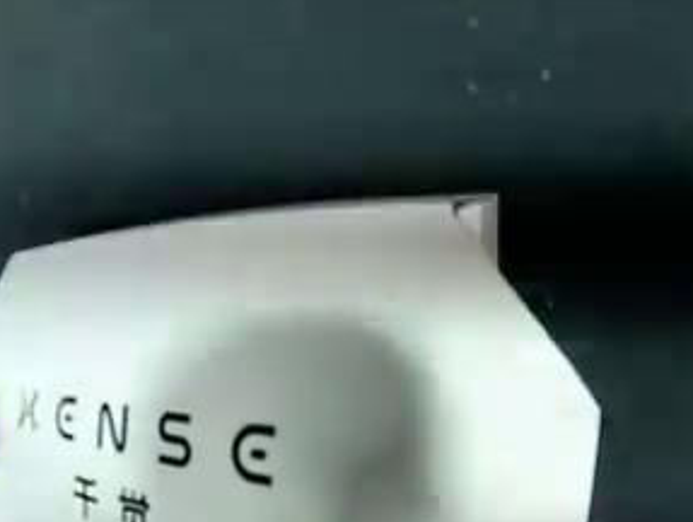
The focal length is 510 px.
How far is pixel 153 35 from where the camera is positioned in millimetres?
188

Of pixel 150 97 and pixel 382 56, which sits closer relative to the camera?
pixel 382 56

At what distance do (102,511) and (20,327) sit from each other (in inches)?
3.48

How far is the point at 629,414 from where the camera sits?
14.1 centimetres

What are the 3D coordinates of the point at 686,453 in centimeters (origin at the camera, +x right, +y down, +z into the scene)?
(11.5, 5.9, 13.4)

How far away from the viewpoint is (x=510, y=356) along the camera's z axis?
0.360ft

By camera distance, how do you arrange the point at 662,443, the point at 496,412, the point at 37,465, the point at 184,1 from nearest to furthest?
the point at 496,412 → the point at 662,443 → the point at 37,465 → the point at 184,1

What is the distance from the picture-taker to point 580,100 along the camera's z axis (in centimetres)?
13.2

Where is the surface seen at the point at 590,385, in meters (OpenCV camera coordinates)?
(0.078, 0.037, 0.145)

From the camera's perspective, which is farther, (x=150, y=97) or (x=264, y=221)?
(x=150, y=97)

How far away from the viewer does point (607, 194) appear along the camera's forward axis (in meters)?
0.134

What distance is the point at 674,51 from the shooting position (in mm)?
116

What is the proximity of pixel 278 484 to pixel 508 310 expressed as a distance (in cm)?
7.2

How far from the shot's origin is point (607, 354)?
0.463 ft

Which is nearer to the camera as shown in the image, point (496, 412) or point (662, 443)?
point (496, 412)

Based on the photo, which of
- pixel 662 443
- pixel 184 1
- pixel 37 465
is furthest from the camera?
pixel 184 1

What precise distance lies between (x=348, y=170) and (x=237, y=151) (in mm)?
45

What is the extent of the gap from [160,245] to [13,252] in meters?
0.180

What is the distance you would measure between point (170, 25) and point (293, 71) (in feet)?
0.214

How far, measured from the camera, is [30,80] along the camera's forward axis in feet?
0.748

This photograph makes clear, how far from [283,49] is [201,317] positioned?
9.6 centimetres

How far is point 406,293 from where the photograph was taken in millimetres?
121

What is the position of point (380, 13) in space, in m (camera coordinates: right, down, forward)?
(0.009, -0.081, 0.150)
